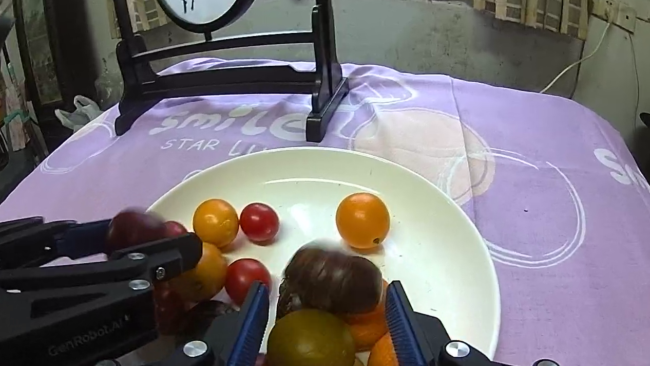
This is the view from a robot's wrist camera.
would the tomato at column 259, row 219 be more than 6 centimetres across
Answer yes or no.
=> No
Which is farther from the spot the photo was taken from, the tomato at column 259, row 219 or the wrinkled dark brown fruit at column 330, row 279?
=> The tomato
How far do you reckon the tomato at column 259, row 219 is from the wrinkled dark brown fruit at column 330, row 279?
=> 11.6 centimetres
